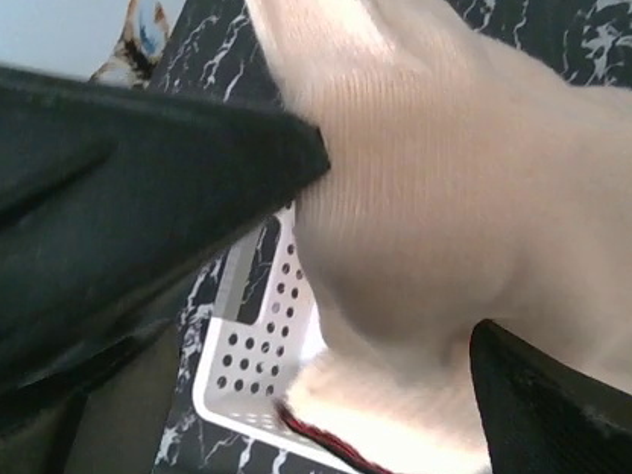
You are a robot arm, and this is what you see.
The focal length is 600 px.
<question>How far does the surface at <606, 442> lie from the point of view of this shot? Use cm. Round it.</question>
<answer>8 cm.</answer>
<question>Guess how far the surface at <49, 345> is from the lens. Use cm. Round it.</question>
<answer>9 cm.</answer>
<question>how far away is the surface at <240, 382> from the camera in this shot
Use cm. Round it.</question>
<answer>41 cm.</answer>
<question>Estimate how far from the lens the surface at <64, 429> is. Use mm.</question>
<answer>85 mm.</answer>
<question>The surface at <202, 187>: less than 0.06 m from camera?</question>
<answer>No.</answer>
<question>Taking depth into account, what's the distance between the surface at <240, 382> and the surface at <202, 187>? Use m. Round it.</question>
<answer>0.33 m.</answer>
